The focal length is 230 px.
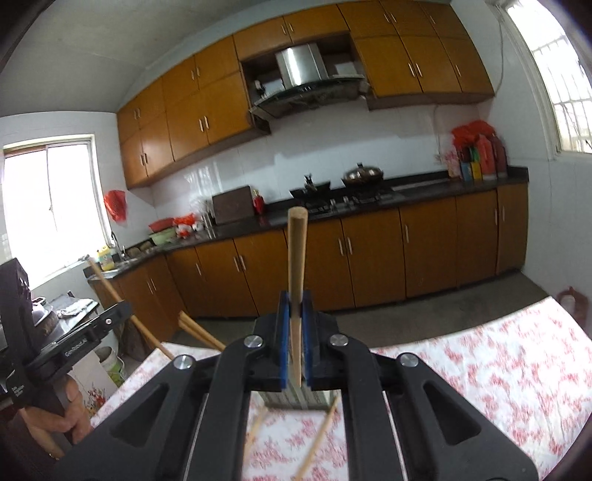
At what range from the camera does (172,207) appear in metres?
2.29

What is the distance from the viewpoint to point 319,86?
1251 millimetres

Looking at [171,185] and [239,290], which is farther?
[171,185]

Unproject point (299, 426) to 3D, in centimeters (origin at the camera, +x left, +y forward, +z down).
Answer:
(-0.8, 29.8, 32.2)

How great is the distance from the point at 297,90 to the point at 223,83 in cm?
64.3

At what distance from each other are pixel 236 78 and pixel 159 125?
2.834ft

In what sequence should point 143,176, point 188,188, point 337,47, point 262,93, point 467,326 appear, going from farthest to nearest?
point 188,188
point 143,176
point 262,93
point 337,47
point 467,326

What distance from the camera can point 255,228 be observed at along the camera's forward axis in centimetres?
155.8

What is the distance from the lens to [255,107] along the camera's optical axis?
1.39 m

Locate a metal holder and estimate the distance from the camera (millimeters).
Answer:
(296,401), 327 millimeters

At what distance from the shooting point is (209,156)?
79.00 inches

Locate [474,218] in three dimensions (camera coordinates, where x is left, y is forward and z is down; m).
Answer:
(-1.191, 1.162, -0.153)

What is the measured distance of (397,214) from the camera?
1.29m

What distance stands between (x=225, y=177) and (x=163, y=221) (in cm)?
78.4

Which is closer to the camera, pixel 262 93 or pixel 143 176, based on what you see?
pixel 262 93

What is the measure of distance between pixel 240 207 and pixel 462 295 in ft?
6.55

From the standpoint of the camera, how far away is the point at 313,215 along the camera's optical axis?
1.45 metres

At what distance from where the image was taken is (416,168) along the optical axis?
5.431ft
